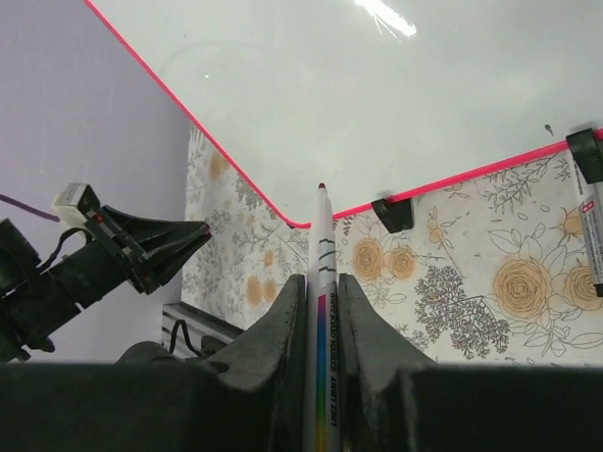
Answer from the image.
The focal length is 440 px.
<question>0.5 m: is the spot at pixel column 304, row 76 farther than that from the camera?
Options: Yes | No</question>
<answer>No</answer>
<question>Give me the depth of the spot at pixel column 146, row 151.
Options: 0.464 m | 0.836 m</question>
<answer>0.836 m</answer>
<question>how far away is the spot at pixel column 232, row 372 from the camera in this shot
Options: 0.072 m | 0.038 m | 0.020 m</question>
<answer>0.072 m</answer>
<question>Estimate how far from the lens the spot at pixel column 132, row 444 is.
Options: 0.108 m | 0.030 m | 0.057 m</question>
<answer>0.030 m</answer>
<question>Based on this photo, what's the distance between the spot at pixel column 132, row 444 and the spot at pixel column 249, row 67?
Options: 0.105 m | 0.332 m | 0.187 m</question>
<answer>0.332 m</answer>
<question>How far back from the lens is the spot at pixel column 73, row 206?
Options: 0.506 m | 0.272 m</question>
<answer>0.506 m</answer>
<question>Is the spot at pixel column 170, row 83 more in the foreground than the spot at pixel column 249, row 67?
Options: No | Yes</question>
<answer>No</answer>
